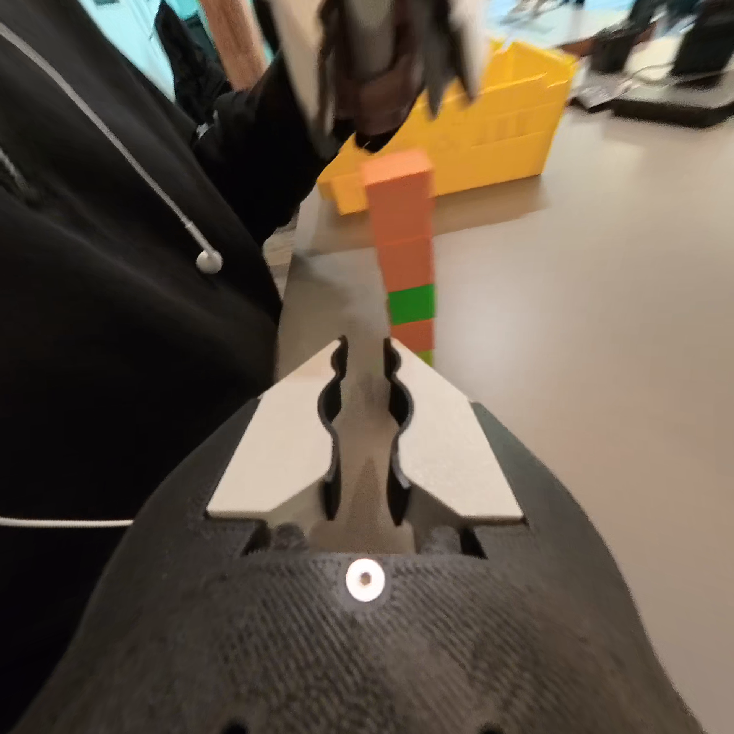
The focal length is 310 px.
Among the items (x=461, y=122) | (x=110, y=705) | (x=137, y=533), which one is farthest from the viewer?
(x=461, y=122)

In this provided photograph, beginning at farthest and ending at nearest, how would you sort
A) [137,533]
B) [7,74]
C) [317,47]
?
[7,74] → [317,47] → [137,533]

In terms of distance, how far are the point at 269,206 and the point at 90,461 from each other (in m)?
0.289

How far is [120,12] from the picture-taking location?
10.618 ft

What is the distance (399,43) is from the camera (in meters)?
0.178

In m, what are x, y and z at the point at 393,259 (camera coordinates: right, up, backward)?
(0.012, 0.049, -0.140)

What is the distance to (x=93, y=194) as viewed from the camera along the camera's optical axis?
0.563 ft

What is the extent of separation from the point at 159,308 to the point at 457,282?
9.68 inches

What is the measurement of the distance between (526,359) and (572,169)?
1.052ft

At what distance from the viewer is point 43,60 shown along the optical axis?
17.0 cm

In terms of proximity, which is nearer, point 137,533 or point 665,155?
point 137,533

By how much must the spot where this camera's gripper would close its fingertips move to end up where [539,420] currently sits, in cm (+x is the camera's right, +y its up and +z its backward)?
(11.3, -4.9, -4.9)

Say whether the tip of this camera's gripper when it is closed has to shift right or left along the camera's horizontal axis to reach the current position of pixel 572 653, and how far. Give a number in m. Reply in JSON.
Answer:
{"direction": "right", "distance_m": 0.028}

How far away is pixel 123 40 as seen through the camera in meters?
3.207

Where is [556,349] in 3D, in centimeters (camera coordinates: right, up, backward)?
(14.3, 1.3, -23.3)

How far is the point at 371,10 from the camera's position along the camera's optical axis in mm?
165

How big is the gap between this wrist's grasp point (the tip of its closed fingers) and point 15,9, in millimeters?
266

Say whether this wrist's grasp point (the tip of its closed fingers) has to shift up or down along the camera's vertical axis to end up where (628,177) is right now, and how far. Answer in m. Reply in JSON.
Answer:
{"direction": "up", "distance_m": 0.203}

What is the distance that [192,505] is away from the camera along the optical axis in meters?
0.065

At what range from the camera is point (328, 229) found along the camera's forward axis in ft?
1.350

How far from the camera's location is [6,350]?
119 millimetres

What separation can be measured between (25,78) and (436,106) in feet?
0.693

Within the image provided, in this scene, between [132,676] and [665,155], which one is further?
[665,155]

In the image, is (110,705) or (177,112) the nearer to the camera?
(110,705)

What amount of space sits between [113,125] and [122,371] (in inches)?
6.49

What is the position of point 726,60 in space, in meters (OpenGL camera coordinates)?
(0.552, 0.470, -0.473)

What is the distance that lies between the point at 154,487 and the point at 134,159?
20.3 centimetres
